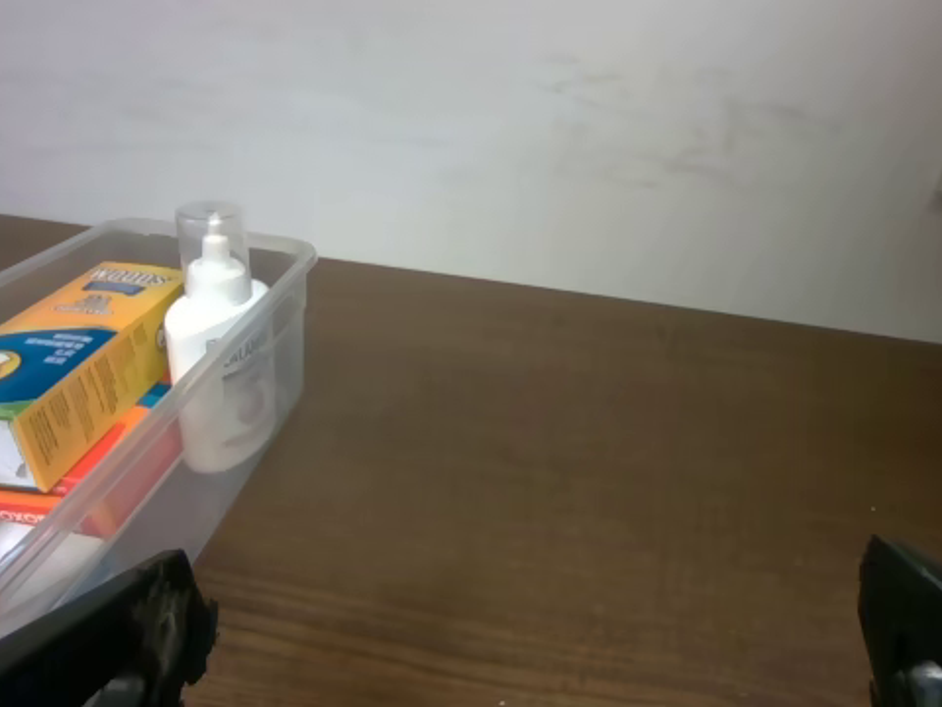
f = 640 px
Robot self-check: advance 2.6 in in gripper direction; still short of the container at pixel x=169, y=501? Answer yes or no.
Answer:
Yes.
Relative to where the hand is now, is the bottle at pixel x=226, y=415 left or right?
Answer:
Left.
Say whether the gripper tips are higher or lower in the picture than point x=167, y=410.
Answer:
Lower.
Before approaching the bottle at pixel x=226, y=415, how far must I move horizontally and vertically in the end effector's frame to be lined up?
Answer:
Left: 13.4 cm, down: 8.4 cm.
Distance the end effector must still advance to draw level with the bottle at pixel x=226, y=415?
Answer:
19.2 cm.
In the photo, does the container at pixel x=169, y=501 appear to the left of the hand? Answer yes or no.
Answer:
Yes.
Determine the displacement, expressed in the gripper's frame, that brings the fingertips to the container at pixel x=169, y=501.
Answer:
Left: 14.2 cm, down: 9.8 cm, forward: 14.4 cm.
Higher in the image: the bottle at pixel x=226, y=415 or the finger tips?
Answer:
The bottle at pixel x=226, y=415.
